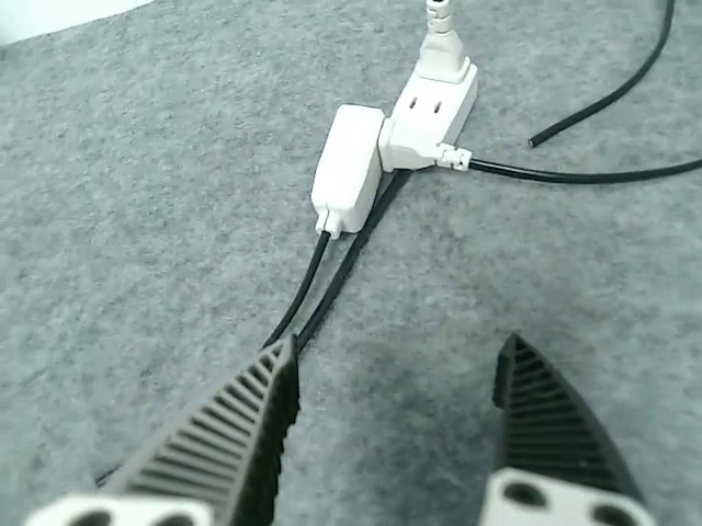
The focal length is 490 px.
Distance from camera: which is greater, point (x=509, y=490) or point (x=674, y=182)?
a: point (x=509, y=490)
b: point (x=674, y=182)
b
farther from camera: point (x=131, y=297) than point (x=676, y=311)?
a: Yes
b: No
a
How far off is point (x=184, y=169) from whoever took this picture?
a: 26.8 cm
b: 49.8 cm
a
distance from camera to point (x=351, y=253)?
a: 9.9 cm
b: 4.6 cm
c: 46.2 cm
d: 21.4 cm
d
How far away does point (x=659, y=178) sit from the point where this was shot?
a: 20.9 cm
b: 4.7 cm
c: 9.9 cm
a
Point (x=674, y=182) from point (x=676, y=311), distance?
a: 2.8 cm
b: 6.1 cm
b
